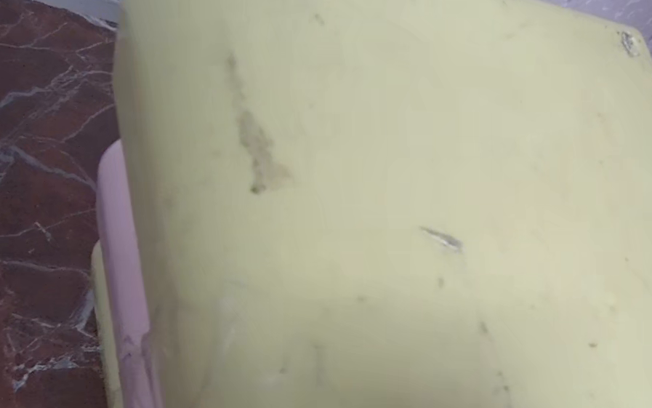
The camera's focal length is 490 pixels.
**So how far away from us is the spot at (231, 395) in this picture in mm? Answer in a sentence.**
It's roughly 76 mm from the lens.

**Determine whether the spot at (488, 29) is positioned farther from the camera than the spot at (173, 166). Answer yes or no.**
Yes.

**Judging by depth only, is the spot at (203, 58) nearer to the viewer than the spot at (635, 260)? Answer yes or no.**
Yes.

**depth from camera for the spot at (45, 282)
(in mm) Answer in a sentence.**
The spot at (45, 282) sits about 278 mm away.

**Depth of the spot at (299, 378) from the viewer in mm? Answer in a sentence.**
That's 78 mm.

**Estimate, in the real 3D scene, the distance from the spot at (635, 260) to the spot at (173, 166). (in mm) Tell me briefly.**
Straight line: 125 mm.

